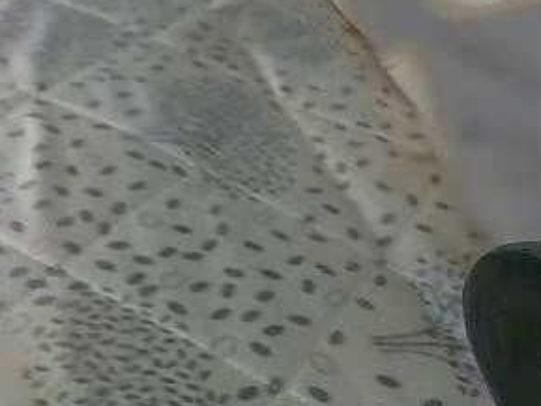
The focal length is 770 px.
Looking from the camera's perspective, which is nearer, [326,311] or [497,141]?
[326,311]

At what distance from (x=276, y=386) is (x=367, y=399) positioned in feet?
0.11

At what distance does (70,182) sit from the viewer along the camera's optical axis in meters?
0.35

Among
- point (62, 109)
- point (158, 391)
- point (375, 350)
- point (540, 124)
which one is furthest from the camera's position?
point (62, 109)

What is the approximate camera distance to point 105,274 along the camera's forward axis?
0.30m

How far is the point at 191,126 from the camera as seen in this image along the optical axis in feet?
1.31

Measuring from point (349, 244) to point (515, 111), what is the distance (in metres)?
0.09

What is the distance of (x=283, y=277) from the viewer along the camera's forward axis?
1.041 ft

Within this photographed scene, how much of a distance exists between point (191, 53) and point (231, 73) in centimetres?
3.0

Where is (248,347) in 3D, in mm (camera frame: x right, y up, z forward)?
(-9, -54, 284)

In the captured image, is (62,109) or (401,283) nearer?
(401,283)

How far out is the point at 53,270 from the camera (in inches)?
11.82

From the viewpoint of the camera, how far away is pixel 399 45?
439 mm

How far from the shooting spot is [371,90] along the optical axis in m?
0.46

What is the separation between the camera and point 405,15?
0.43 m

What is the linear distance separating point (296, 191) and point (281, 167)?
21 millimetres

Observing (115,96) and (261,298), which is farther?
(115,96)

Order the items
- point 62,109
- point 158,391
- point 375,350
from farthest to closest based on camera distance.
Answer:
point 62,109 → point 375,350 → point 158,391

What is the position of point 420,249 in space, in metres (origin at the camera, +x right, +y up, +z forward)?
(0.066, -0.021, 0.348)

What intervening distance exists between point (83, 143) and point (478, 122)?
0.623 feet

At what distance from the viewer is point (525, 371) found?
0.09 m

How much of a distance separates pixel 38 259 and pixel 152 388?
80mm

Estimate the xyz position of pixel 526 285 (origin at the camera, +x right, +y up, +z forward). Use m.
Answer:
(0.030, -0.010, 0.092)
